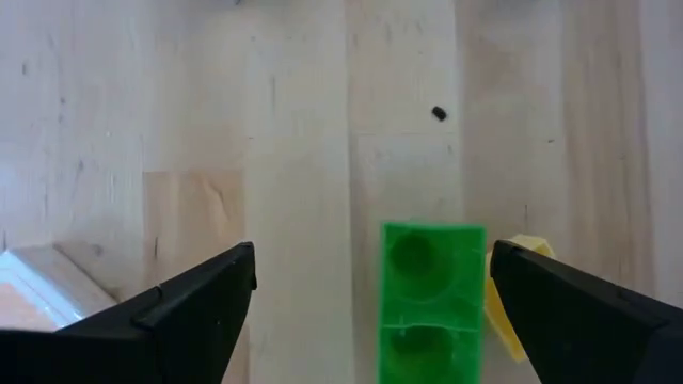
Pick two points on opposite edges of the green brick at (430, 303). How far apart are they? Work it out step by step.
Actual size ≈ 3.2 cm
Edge pixels: (379, 302), (483, 305)
Size in the image = √((483 - 379)² + (305 - 302)²) = 104 px
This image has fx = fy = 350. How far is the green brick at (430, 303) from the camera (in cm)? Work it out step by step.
Distance = focal length · actual size / size in the image = 350 · 3.2 / 104 = 10.8 cm
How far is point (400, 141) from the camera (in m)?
0.143
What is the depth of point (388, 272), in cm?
10.7
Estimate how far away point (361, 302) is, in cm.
14.3
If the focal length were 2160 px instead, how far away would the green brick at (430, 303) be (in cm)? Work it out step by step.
Distance = focal length · actual size / size in the image = 2160 · 3.2 / 104 = 66.5 cm
